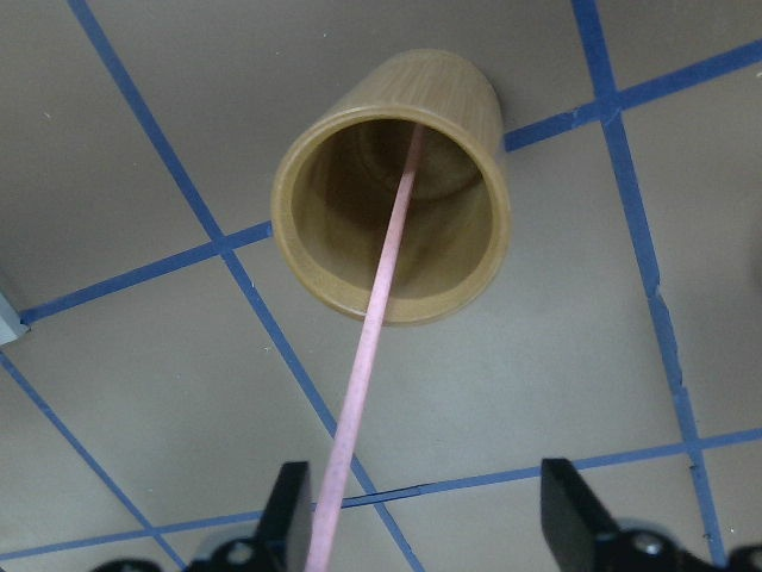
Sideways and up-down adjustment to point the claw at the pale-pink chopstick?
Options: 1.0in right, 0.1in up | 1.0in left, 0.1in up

1.0in left, 0.1in up

